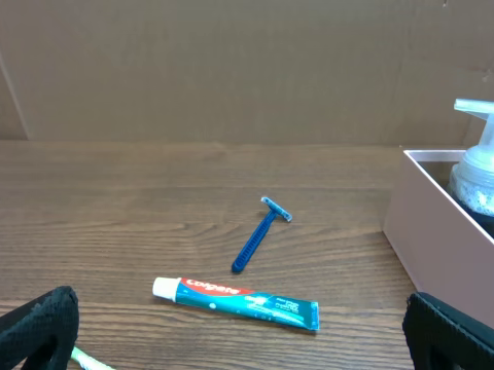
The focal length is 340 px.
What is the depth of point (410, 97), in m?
0.56
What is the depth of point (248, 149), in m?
0.59
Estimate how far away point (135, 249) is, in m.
0.36
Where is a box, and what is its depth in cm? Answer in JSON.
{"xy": [461, 267], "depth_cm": 24.5}
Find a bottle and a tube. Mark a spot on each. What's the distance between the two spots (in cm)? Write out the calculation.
Bottle: at (482, 186), depth ≈ 26.3 cm
Tube: at (257, 304), depth ≈ 27.9 cm
Gap in the image plane ≈ 20.3 cm
Depth gap = 27.9 − 26.3 = 1.6 cm
Distance = √(gap in the image plane² + depth gap²) = √(20.3² + 1.6²) = 20.4 cm
